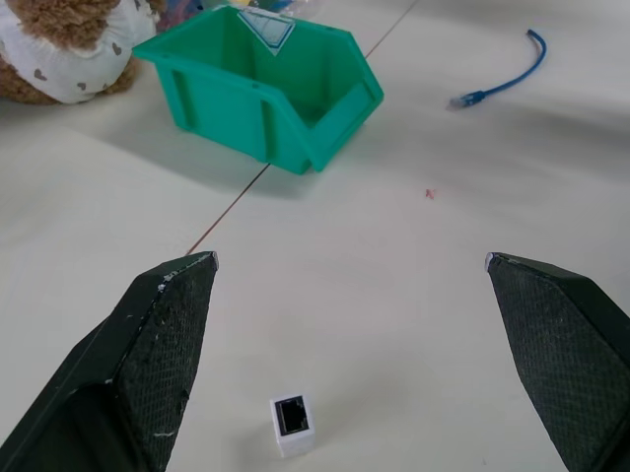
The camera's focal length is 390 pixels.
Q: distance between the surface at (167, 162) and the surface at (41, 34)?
13.8 centimetres
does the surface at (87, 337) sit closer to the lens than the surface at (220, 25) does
Yes
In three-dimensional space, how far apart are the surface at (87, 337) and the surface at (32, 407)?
1.2 centimetres
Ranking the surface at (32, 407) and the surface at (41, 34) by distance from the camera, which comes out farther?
The surface at (41, 34)
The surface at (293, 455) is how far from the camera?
18.2 centimetres
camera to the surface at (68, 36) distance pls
31.7 centimetres
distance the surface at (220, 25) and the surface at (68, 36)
12.6 centimetres
